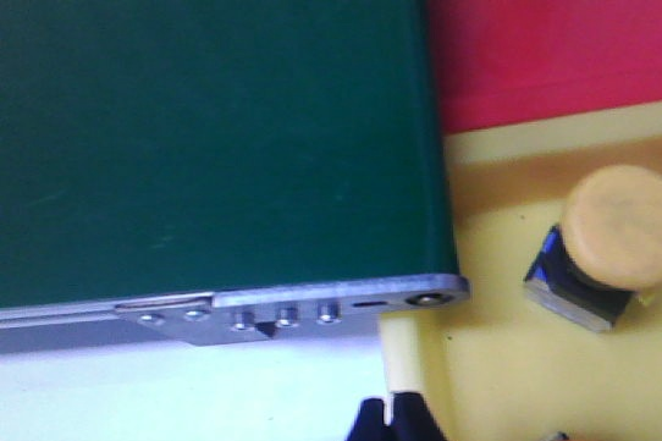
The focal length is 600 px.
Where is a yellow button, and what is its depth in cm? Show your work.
Pixel: (628, 220)
Opposite edges: (614, 286), (643, 168)
Apparent span = √((643 − 614)² + (286 − 168)²) = 122 px
True span ≈ 3.7 cm
Depth = focal length × true span ÷ apparent span = 600 × 3.7 ÷ 122 = 18.2 cm
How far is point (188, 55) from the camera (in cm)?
21.3
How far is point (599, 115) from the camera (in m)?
0.24
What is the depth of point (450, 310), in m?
0.25
